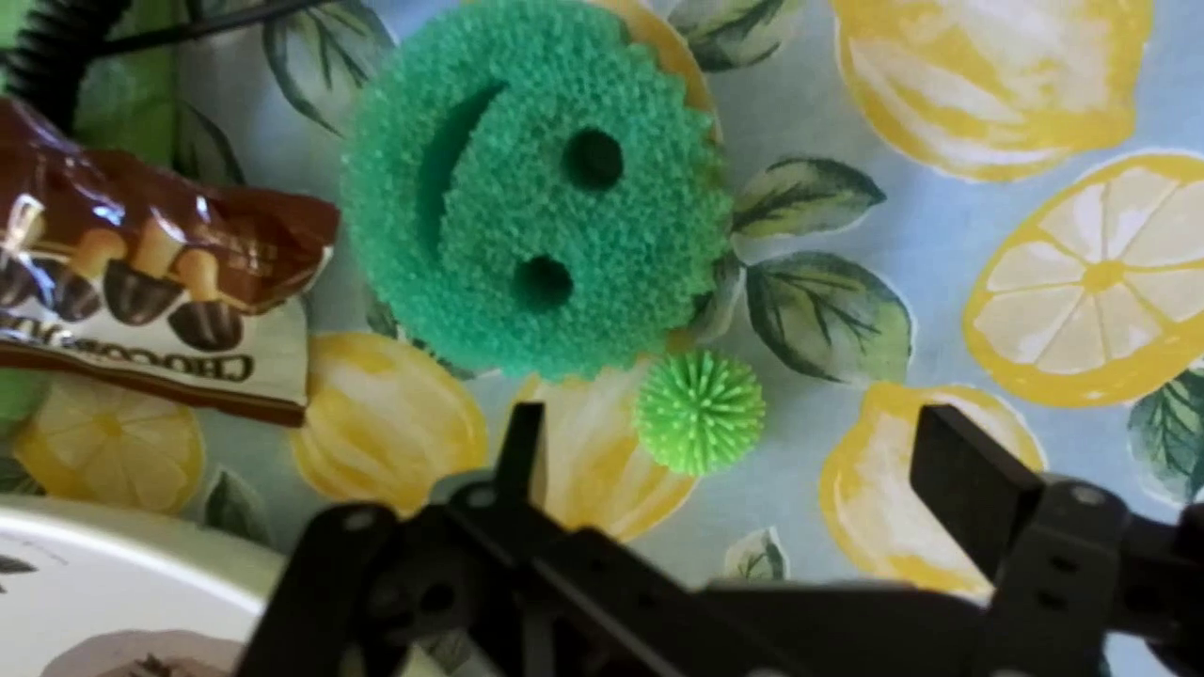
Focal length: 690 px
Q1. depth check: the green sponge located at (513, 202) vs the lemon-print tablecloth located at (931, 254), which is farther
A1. the lemon-print tablecloth

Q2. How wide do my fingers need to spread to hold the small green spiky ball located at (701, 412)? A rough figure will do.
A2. 0.04 metres

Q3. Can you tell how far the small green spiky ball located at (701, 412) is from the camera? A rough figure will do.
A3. 0.20 metres

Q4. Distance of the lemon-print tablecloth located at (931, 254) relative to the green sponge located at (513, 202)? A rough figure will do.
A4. 0.12 metres

